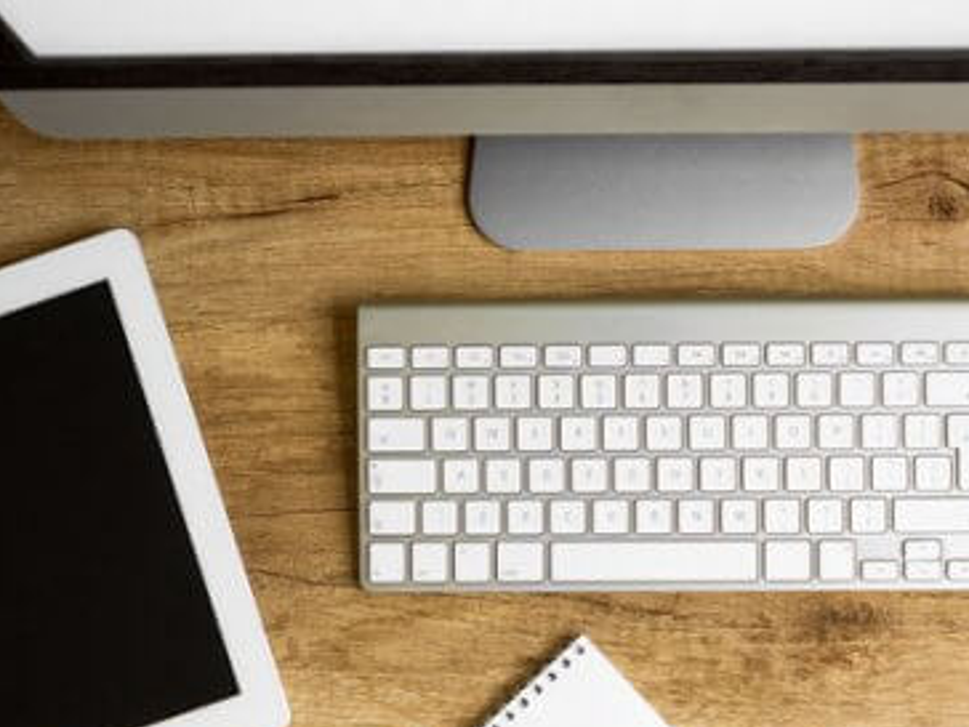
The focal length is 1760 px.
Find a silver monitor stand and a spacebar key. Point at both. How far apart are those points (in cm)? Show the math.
Silver monitor stand: pixel (664, 190), depth ~ 80.2 cm
Spacebar key: pixel (650, 560), depth ~ 78.8 cm
Gap in the image plane ~ 16.8 cm
Depth gap = 80.2 - 78.8 = 1.4 cm
Straight-line distance = sqrt(gap in the image plane**2 + depth gap**2) = sqrt(16.8**2 + 1.4**2) = 16.9 cm
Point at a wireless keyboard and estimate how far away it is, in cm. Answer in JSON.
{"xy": [674, 443], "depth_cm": 79.2}
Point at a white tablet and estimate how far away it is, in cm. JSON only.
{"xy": [19, 544], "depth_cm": 79.8}
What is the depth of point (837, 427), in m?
0.789
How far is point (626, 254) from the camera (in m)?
0.809
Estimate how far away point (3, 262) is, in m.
0.818
